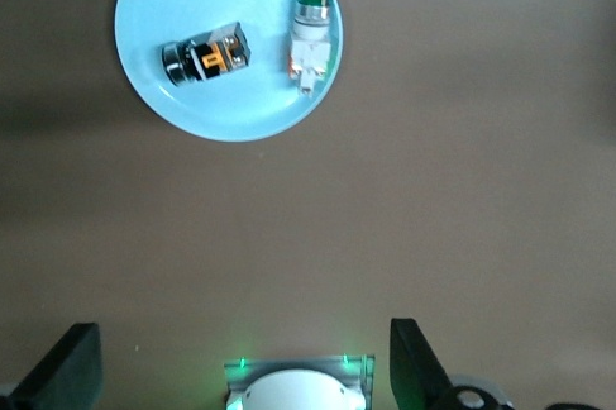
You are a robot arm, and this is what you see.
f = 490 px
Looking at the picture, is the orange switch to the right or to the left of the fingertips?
left
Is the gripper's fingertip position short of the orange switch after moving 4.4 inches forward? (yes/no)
yes
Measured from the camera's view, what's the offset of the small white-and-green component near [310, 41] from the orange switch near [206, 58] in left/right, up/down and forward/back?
right: 3 inches, up: 1 inch and back: 0 inches
